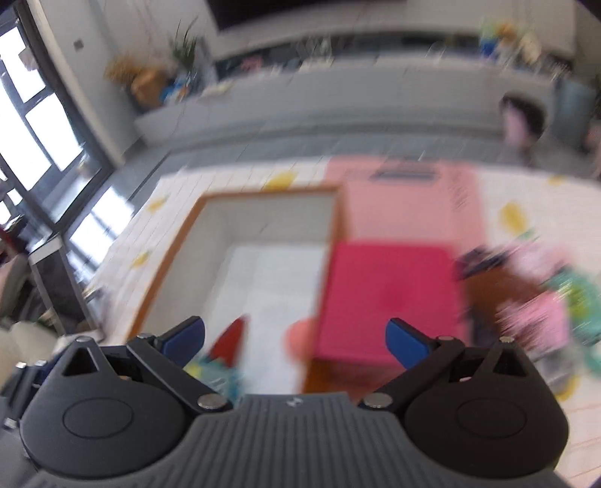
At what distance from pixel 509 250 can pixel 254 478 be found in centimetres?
40.7

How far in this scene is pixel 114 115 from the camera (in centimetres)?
189.5

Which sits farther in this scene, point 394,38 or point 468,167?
point 394,38

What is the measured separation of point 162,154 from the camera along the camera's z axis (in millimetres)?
1925

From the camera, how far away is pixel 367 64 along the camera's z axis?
49.18 inches

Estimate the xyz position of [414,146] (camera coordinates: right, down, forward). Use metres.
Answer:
(0.557, -0.508, 1.180)

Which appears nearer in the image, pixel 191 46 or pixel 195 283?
pixel 195 283

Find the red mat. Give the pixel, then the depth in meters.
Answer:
(390, 293), 0.239 meters

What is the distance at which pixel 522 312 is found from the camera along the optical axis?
253 millimetres

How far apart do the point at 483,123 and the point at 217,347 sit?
5.434ft

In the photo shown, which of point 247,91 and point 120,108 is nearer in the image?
point 247,91

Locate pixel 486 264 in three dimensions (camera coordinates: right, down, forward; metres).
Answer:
(0.250, 0.013, 0.309)

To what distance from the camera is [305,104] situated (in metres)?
1.549

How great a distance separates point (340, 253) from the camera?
280 mm

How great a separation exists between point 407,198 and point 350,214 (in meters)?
0.104

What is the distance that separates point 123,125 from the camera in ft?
6.630

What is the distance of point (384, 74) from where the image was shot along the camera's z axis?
124.7cm

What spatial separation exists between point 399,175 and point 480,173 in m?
0.165
